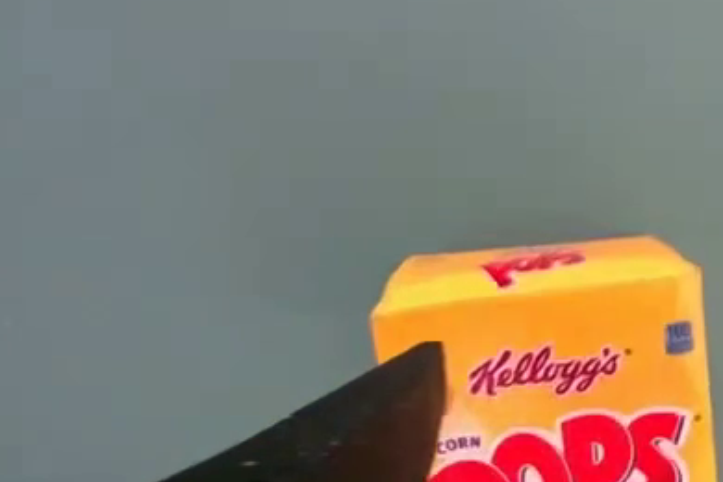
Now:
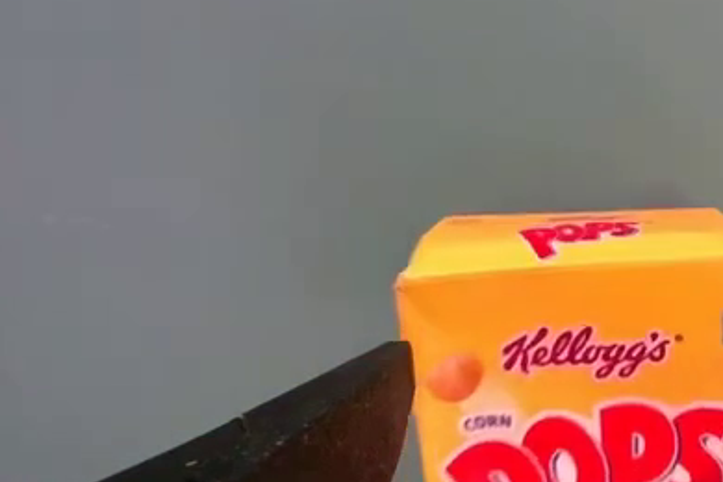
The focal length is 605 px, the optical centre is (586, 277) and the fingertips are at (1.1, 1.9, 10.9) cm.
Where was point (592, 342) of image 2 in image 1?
[551, 360]
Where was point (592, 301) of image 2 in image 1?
[548, 324]
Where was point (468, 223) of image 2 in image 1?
[432, 261]
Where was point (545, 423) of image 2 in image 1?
[512, 440]
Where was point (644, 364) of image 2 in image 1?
[598, 377]
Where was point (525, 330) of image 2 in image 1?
[490, 355]
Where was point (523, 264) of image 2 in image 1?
[485, 293]
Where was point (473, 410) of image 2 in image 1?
[445, 434]
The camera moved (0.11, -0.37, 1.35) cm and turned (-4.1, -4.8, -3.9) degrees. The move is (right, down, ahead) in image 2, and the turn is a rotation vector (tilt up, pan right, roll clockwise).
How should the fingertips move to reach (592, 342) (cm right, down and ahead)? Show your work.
Same point in image 1: (551, 360)
Lens distortion: small
With the camera's turn undone = (551, 360) rotated by (4.1, 4.8, 3.9) degrees = (598, 315)
Parallax in y = 315 - 342 = -27 px
Pixels from centre = 315 - 277 = 38 px
Depth = (focal length * move down - pixels from centre * move ahead) / parallax = (605 * (-0.37) - 38 * 1.35) / (-27) = (-223.85 - 51.3) / (-27) = -275.15 / (-27) = 10.2 cm
Right of the camera = (x - centre x) * depth / focal length = (592 - 586) * 10.2 / 605 = 0.1 cm
Down from the camera = (y - centre y) * depth / focal length = (342 - 277) * 10.2 / 605 = 1.1 cm
From the fingertips = (right, down, depth) - fingertips = (0.1, 1.1, 10.2) - (1.1, 1.9, 10.9) = (-1.0, -0.8, -0.7) cm
Between the fingers? yes
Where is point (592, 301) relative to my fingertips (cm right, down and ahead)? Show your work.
Same point in image 1: (548, 324)
Lens distortion: small
With the camera's turn undone = (548, 324) rotated by (4.1, 4.8, 3.9) degrees = (597, 280)
Parallax in y = 280 - 301 = -21 px
Pixels from centre = 280 - 277 = 3 px
Depth = (focal length * move down - pixels from centre * move ahead) / parallax = (605 * (-0.37) - 3 * 1.35) / (-21) = (-223.85 - 4.05) / (-21) = -227.9 / (-21) = 10.9 cm
Right of the camera = (x - centre x) * depth / focal length = (592 - 586) * 10.9 / 605 = 0.1 cm
Down from the camera = (y - centre y) * depth / focal length = (301 - 277) * 10.9 / 605 = 0.4 cm
From the fingertips = (right, down, depth) - fingertips = (0.1, 0.4, 10.9) - (1.1, 1.9, 10.9) = (-1.0, -1.5, 0.0) cm
Between the fingers? maybe
